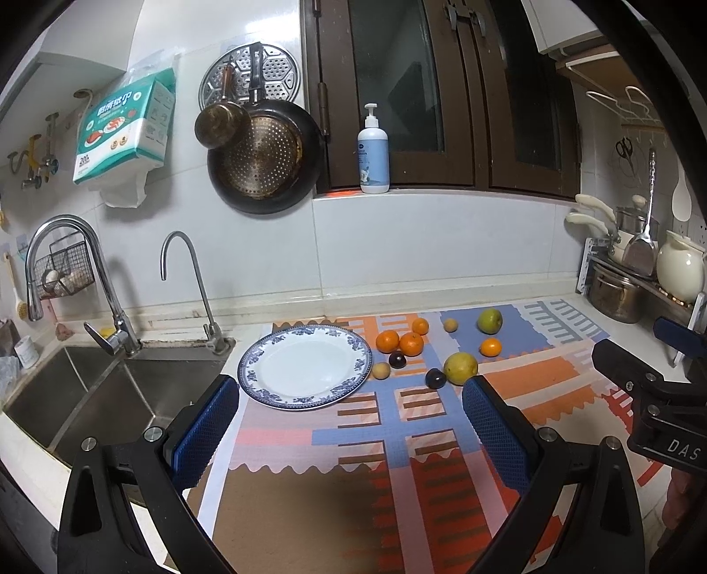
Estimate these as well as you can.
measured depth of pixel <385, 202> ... 49.6 centimetres
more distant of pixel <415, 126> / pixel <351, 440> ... pixel <415, 126>
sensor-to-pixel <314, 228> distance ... 51.2 centimetres
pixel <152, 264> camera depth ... 51.6 centimetres
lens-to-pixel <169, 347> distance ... 51.7 centimetres
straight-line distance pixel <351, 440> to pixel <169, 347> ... 47.5 centimetres
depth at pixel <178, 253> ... 51.1 centimetres
